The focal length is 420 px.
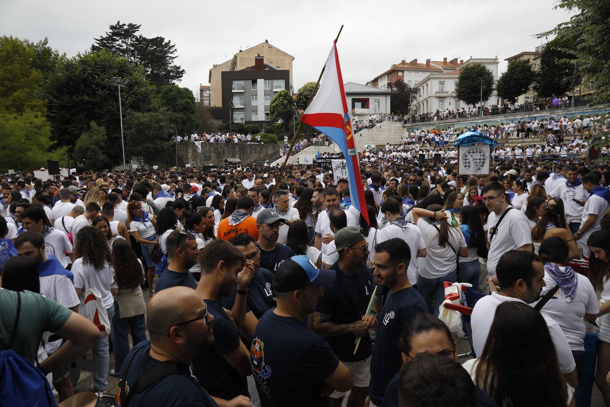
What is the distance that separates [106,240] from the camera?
468cm

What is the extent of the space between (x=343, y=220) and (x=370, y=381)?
210 centimetres

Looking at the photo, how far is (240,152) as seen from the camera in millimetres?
46062

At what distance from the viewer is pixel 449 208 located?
20.7 feet

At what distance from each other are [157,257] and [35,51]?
156 feet

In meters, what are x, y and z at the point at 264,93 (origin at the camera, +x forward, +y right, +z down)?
(72.44, -7.07, -19.04)

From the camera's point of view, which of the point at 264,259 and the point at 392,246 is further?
the point at 264,259

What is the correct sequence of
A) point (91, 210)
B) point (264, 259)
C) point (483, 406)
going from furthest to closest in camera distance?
point (91, 210)
point (264, 259)
point (483, 406)

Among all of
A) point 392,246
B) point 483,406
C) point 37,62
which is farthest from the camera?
point 37,62

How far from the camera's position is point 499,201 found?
16.9 ft

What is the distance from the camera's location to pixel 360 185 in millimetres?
4863

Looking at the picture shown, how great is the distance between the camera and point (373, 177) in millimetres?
9680

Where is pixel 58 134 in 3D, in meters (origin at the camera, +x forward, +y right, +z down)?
(35.72, -21.12, -5.88)

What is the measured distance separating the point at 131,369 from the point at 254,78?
73754mm

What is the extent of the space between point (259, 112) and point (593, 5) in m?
66.8

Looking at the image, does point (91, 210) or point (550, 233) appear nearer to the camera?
point (550, 233)

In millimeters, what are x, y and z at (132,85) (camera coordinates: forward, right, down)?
(38594, -15987, -10966)

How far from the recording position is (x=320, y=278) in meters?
2.66

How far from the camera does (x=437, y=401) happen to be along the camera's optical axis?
1527 mm

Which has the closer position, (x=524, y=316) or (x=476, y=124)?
(x=524, y=316)

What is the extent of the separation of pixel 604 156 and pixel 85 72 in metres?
37.2

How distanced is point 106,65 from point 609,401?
133ft

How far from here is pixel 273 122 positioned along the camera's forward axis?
67000 mm
